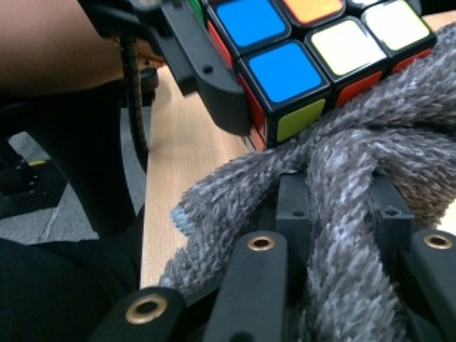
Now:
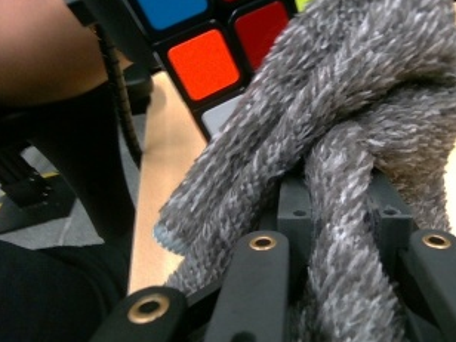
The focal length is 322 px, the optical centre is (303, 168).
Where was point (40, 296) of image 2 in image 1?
[43, 297]
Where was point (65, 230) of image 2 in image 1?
[52, 220]
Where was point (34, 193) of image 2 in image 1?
[21, 181]
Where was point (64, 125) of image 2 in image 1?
[65, 117]
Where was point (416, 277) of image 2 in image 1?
on the gripper
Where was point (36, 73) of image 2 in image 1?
[41, 64]
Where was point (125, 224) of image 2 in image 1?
[122, 219]
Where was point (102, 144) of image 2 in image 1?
[103, 138]
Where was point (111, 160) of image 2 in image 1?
[111, 155]
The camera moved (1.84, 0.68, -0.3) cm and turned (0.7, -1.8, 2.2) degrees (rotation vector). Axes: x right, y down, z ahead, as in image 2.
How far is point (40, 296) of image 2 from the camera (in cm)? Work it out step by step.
Same point in image 1: (43, 297)
Lens distortion: small
Corrected for the turn = (43, 297) rotated by (-0.7, 1.8, -2.2) degrees = (63, 308)
Disparity in x = 63 - 40 = 23 px
Pixels from centre = 63 - 303 = -240 px
Depth = (focal length * move right - pixels from centre * move ahead) / disparity = (322 * 1.84 - (-240) * (-0.3)) / 23 = (592.48 - 72) / 23 = 520.48 / 23 = 22.6 cm
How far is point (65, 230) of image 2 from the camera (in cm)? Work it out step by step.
Same point in image 1: (52, 220)
Lens distortion: small
Corrected for the turn = (52, 220) rotated by (-0.7, 1.8, -2.2) degrees = (70, 232)
Disparity in x = 70 - 65 = 5 px, too small to triangulate
Depth by eye ~ 111.8 cm
